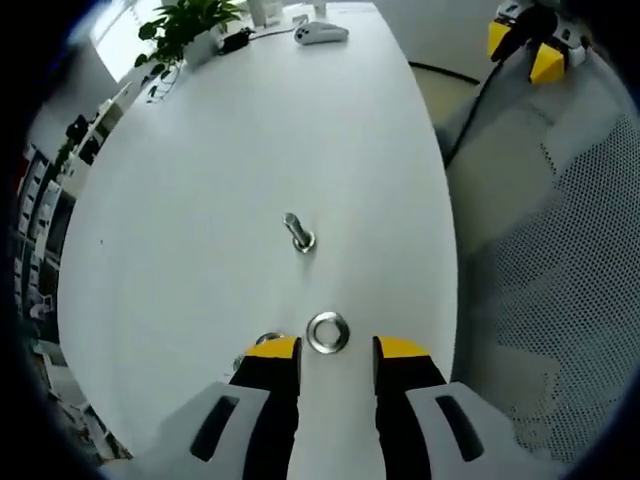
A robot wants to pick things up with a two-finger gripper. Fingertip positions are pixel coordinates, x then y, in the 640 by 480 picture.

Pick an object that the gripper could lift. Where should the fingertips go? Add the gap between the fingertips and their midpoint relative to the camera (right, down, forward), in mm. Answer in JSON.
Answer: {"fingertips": [[289, 251], [308, 217]], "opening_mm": 33, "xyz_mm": [-28, -8, 170]}

